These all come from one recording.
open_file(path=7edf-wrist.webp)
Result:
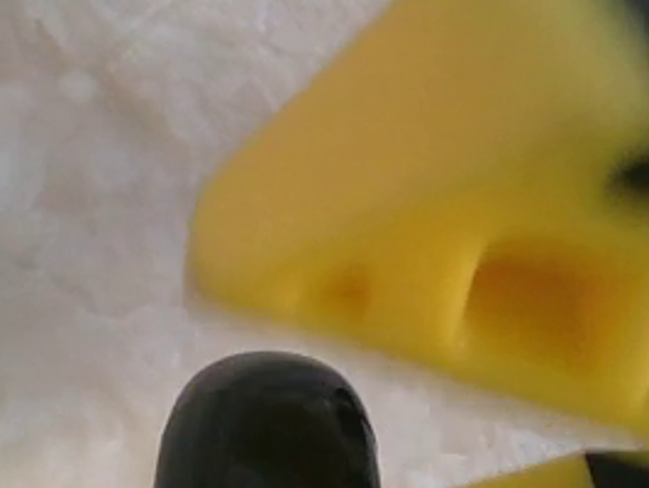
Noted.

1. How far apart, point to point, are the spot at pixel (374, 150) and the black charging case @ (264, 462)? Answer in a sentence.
My estimate is 2.7 cm.
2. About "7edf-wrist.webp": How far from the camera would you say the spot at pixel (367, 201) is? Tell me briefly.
About 6.4 cm from the camera.
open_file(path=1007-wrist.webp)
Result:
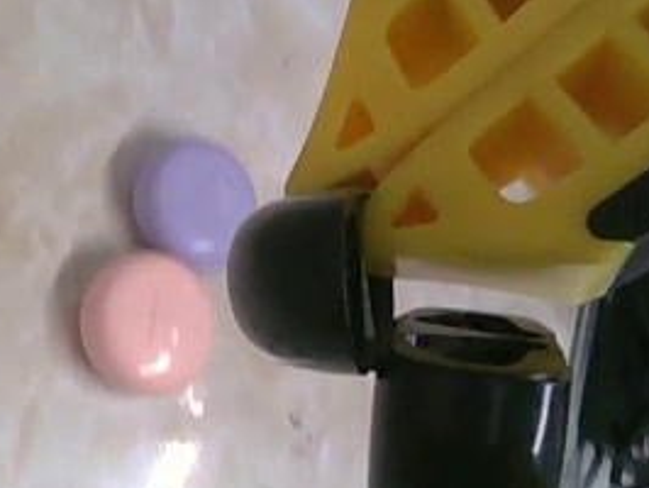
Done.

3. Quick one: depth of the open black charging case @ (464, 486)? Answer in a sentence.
I'd estimate 9.7 cm.
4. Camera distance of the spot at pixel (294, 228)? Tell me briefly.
Around 10.8 cm.
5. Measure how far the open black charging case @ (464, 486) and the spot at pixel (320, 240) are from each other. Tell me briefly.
Roughly 2.9 cm.
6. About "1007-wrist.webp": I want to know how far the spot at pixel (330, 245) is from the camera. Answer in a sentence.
It's 10.4 cm away.
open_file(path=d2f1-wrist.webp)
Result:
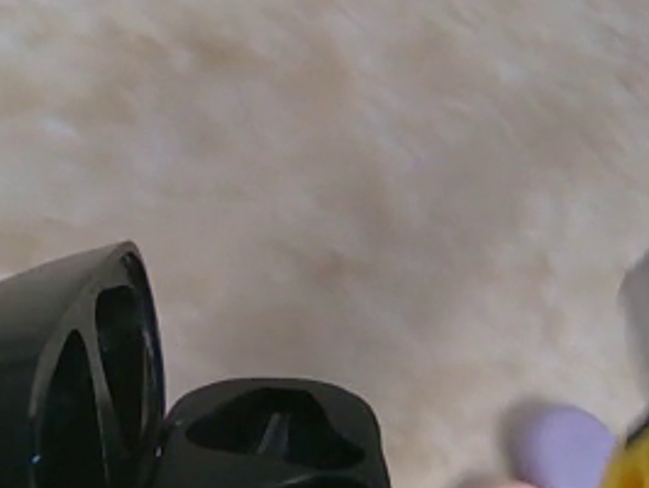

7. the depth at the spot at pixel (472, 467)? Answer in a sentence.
The depth is 41.7 cm.
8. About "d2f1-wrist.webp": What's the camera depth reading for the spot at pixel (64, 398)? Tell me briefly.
Roughly 7.3 cm.
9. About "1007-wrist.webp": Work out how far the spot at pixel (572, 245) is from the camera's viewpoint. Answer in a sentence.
The depth is 11.1 cm.
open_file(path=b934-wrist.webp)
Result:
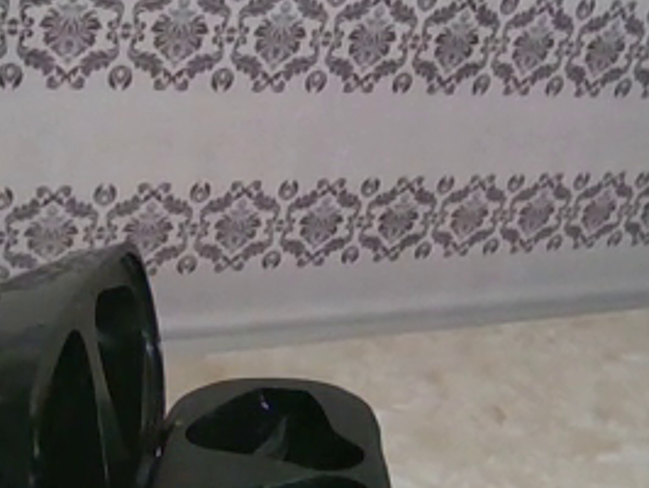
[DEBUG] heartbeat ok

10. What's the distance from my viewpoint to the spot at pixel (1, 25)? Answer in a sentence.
It's about 47.8 cm away.
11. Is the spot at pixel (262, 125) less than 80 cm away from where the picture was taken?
Yes
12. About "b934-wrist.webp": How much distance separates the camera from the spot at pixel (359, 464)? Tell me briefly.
Maybe 8.7 cm.
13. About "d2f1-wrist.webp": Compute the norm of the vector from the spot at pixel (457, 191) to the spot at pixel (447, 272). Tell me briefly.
Looks like 5.2 cm.
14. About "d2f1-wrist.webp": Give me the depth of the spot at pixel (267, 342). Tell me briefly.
Close to 41.0 cm.
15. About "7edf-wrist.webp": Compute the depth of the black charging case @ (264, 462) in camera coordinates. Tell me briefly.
Depth: 7.7 cm.
